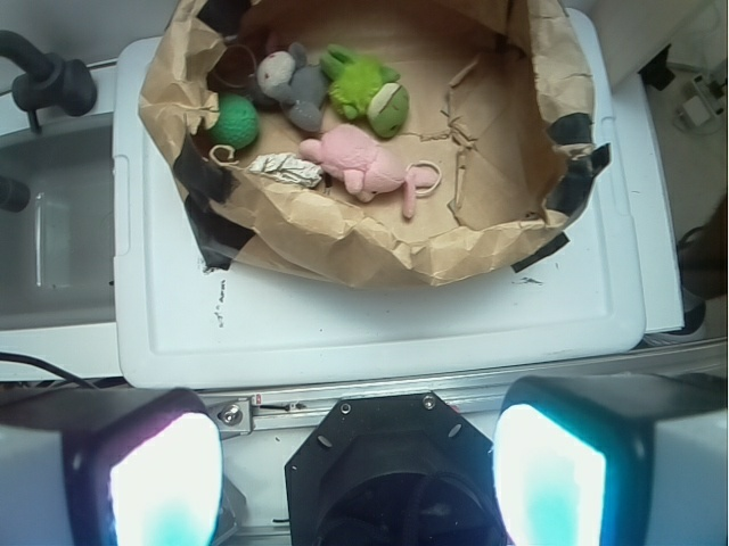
Estimate how far from the lens the point at column 337, row 67 is. Report lengths in cm.
Answer: 26.5
i need the depth for the point at column 502, row 94
Report lengths in cm.
Answer: 29.0
Depth reading at the point at column 501, row 152 (cm)?
Answer: 28.7
So which is further, the point at column 375, row 389 or the point at column 193, row 160?
Answer: point at column 375, row 389
